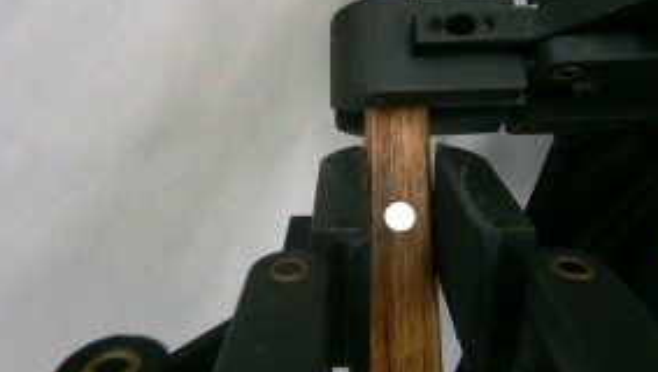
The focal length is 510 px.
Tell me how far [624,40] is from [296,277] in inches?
3.23

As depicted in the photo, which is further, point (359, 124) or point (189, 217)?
point (189, 217)

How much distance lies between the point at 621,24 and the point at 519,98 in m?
0.025

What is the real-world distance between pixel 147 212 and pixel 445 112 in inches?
4.27

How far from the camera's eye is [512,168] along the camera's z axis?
200 mm

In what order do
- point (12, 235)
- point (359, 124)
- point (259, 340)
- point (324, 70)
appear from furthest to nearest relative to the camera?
point (324, 70) → point (12, 235) → point (359, 124) → point (259, 340)

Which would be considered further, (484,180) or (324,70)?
(324,70)

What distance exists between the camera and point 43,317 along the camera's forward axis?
0.509ft

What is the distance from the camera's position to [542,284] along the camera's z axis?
6.3cm

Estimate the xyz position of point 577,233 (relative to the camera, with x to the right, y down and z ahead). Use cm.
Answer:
(10.6, 2.0, 21.0)

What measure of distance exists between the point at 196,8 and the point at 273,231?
0.284ft

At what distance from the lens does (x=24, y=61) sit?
0.167 metres

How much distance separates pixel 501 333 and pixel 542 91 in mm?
68

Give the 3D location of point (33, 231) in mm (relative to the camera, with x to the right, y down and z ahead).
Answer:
(-90, 14, 159)

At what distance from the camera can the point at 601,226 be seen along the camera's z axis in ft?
0.695

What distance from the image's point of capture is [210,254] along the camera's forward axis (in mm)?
168

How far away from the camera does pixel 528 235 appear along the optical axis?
6.9 centimetres

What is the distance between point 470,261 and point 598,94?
0.071 metres

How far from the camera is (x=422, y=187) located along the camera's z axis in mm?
89

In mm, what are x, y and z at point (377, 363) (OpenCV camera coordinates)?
(8, 29, 85)

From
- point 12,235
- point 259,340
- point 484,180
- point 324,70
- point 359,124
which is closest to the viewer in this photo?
point 259,340

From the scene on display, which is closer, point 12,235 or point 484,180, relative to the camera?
point 484,180

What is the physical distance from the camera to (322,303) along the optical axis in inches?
2.43
